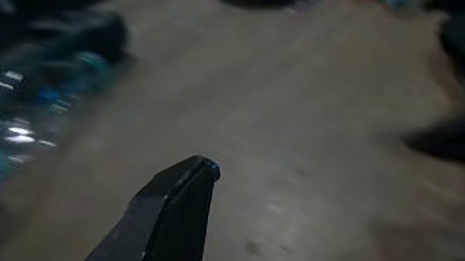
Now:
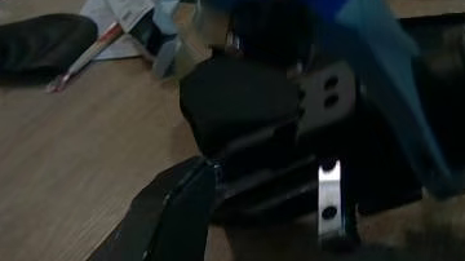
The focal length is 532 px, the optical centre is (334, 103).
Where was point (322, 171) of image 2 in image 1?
moved
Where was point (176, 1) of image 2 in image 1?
out of view
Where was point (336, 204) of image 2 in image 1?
moved
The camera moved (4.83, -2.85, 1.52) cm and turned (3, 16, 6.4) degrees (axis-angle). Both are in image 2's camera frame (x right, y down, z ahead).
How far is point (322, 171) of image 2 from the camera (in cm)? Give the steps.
Match in image 1: it moved, so can't triangulate
Estimated depth ≈ 19.5 cm
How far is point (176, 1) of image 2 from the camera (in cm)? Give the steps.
Match in image 1: out of view, so can't triangulate
Estimated depth ≈ 49.0 cm
